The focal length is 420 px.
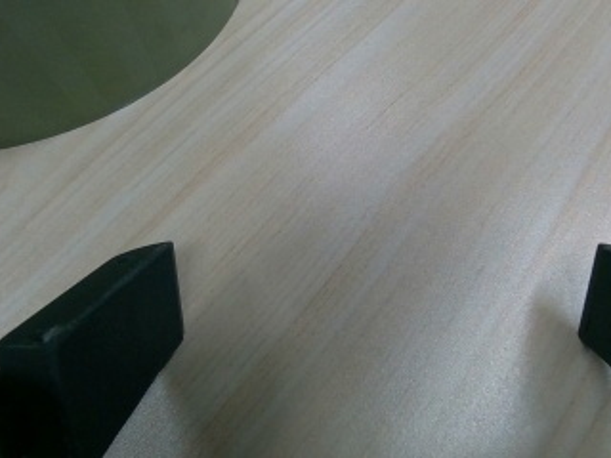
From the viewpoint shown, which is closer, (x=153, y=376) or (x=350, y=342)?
(x=153, y=376)

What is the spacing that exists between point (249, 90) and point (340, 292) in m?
0.073

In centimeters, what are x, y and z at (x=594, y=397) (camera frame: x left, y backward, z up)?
(-6.5, -8.6, -3.8)

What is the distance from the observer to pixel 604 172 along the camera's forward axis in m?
0.111

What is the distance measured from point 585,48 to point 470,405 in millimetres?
125

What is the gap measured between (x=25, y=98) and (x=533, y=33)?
0.159 metres

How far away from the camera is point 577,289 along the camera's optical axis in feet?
0.319

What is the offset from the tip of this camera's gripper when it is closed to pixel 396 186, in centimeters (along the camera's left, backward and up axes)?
(-0.5, -0.3, 2.0)

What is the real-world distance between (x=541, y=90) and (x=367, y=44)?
0.194 ft

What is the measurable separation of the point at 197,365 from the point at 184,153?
61mm

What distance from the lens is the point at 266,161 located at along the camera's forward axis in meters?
0.122

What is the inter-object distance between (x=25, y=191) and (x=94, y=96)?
0.033 meters

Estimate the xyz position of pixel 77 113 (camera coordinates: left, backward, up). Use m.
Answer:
(0.067, -0.129, 0.034)

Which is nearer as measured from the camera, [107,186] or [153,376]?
[153,376]

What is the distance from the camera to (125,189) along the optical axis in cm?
12.2

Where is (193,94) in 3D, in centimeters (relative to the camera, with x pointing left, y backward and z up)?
(3.5, -13.6, 4.3)

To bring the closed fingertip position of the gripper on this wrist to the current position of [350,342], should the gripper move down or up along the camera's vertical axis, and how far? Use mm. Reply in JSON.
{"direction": "down", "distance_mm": 19}

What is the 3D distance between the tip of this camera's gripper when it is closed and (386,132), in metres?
0.038

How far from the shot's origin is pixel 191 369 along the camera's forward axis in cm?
9.8

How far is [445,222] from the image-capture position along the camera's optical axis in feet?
0.356

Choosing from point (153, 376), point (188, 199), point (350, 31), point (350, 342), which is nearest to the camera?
point (153, 376)

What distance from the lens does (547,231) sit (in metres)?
0.105

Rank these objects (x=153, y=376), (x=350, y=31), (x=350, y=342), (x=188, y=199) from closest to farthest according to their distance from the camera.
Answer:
(x=153, y=376) → (x=350, y=342) → (x=188, y=199) → (x=350, y=31)

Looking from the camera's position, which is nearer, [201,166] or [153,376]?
[153,376]

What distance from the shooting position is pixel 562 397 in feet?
0.286

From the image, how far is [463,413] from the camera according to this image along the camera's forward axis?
88 mm

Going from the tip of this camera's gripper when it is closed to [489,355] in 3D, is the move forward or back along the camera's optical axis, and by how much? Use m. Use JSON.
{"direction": "back", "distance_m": 0.020}
